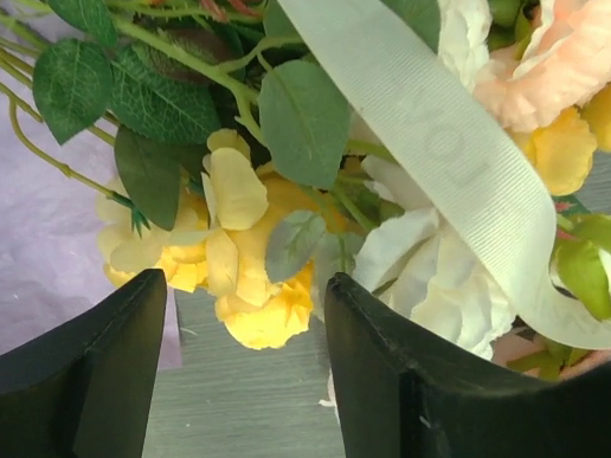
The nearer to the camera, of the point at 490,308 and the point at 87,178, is the point at 490,308.
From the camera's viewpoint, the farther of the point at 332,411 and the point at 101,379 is the point at 332,411.
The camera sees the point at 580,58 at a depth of 0.166 metres.
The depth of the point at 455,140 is 0.130 metres.
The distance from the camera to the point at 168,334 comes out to 0.275 metres.
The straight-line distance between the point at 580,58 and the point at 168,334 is 0.223 metres.
